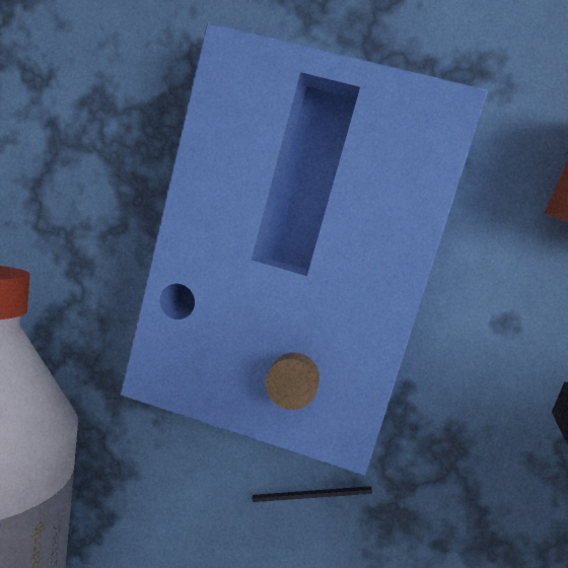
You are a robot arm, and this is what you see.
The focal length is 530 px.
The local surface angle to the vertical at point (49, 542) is 5 degrees.
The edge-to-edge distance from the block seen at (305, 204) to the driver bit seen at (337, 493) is 1.6 cm.
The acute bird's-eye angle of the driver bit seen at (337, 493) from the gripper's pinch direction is 8 degrees.
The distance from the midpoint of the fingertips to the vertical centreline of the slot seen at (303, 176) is 4.7 cm.
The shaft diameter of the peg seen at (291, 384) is 1.6 cm.
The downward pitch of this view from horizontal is 79 degrees.
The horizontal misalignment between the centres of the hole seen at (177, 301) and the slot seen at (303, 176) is 5.7 cm.
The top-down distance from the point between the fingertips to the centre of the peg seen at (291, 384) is 1.7 cm.
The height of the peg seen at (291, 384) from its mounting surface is 0.9 cm.
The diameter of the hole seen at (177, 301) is 1.2 cm.
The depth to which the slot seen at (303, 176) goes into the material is 1.7 cm.
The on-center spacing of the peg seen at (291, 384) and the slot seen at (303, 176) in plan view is 6.3 cm.
